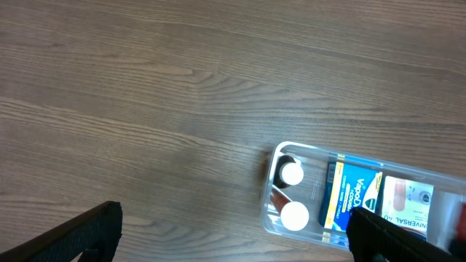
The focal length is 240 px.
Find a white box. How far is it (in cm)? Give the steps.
Position in the image: (408, 200)
Endpoints: (380, 201), (429, 210)
Apparent size = √((429 − 380)² + (210 − 201)²) = 50 px
Actual size ≈ 8.0 cm
Distance from the camera = focal length × actual size / apparent size = 240 × 8.0 / 50 = 38.4 cm
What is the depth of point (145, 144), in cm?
42.7
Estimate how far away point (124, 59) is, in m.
0.443
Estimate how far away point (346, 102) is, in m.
0.449
